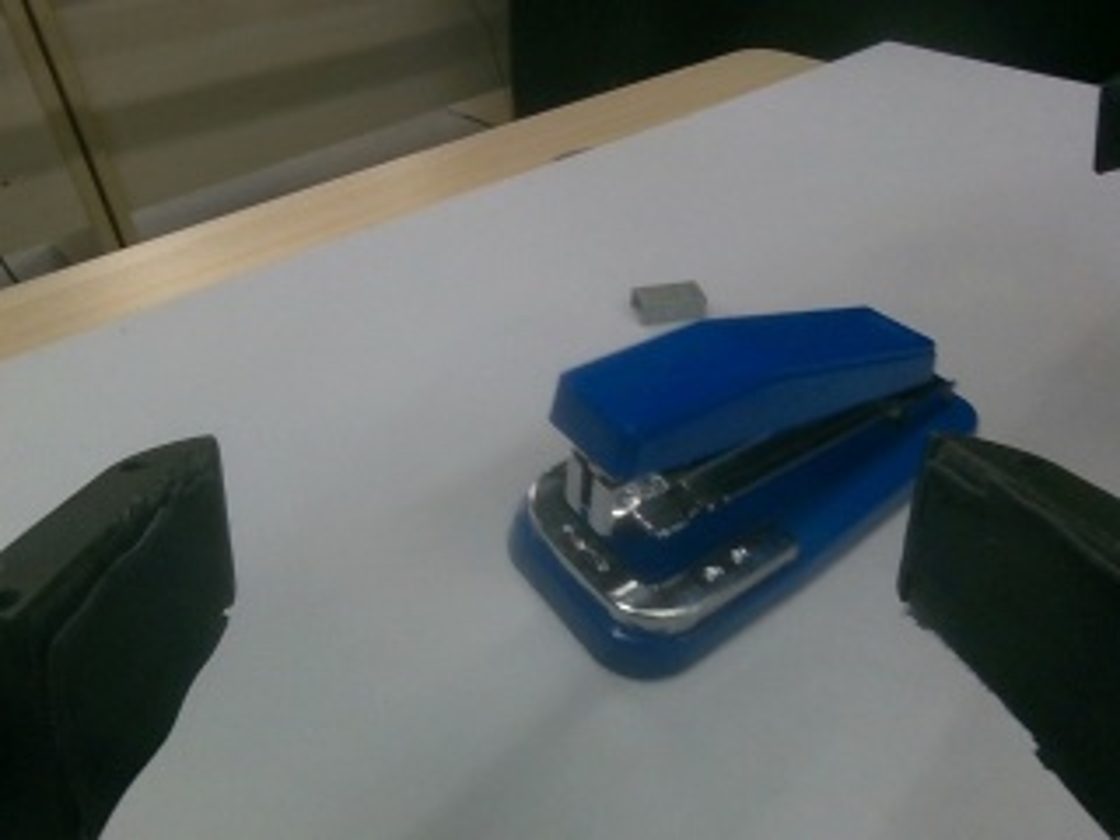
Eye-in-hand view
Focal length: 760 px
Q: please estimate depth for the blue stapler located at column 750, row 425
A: 16.1 centimetres.
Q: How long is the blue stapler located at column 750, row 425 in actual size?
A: 11.7 centimetres.
